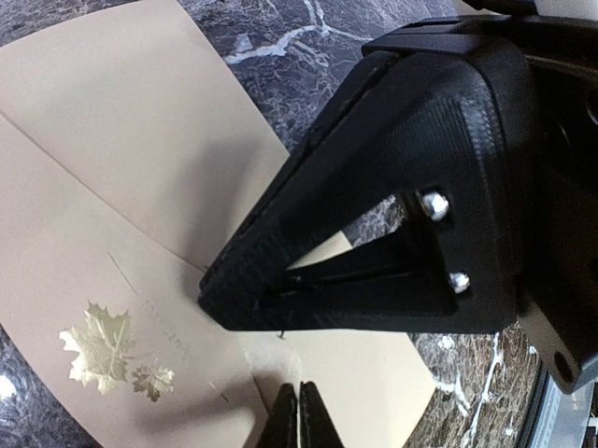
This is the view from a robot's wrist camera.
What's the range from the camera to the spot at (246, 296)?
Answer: 7.7 centimetres
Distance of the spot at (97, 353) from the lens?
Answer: 7.1 centimetres
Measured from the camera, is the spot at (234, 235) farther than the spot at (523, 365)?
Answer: no
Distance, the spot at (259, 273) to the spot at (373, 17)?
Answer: 20.8 centimetres
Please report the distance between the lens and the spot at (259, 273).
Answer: 7.1 centimetres
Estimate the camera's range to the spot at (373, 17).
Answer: 18.9 centimetres
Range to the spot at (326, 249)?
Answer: 11.6 centimetres
